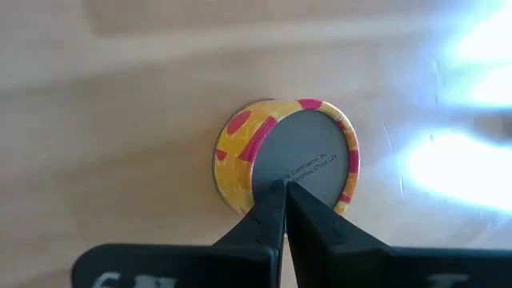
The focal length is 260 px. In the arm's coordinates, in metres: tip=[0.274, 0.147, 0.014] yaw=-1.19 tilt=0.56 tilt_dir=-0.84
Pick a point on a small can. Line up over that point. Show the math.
Small can: pixel (286, 140)
Spot straight below the gripper: (257, 179)
Offset right in the picture ≈ 0.003 m
Offset up in the picture ≈ 0.021 m
Picture right, in the arm's axes = (cos(yaw), sin(yaw)) = (cos(-1.19), sin(-1.19)) = (0.372, -0.928)
Picture up, in the arm's axes = (-sin(yaw), cos(yaw)) = (0.928, 0.372)
Move = offset right · picture right + offset up · picture up = 0.003 · (0.372, -0.928) + 0.021 · (0.928, 0.372) = (0.021, 0.005) m
Goal = tip + move = (0.274, 0.147) + (0.021, 0.005) = (0.295, 0.152) m
Distance to move = √(0.021² + 0.005²) = 0.022 m
Already lined up (within 0.02 m)? 0.022 ≥ 0.02, so no
